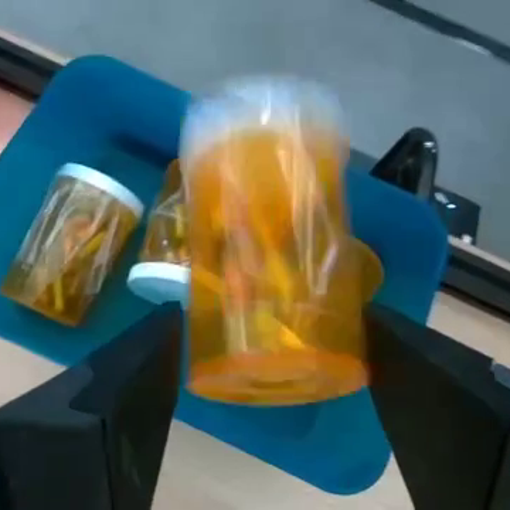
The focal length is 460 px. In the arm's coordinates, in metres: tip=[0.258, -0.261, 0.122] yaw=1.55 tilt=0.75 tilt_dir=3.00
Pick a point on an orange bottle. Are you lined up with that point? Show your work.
Orange bottle: at (271, 248)
Where the gripper would land if it went straight down: (268, 334)
Error right in the picture ≈ -0.003 m
Error up in the picture ≈ 0.013 m
Picture right, in the arm's axes = (cos(yaw), sin(yaw)) = (cos(1.55), sin(1.55)) = (0.021, 1.000)
Picture up, in the arm's axes = (-sin(yaw), cos(yaw)) = (-1.000, 0.021)
Move = error right × picture right + error up × picture up = -0.003 × (0.021, 1.000) + 0.013 × (-1.000, 0.021) = (-0.013, -0.003) m
Goal = tip + move = (0.258, -0.261) + (-0.013, -0.003) = (0.245, -0.264) m
Length of the move = √((-0.013)² + (-0.003)²) = 0.013 m
Lined up (within 0.02 m)? 0.013 < 0.02, so yes
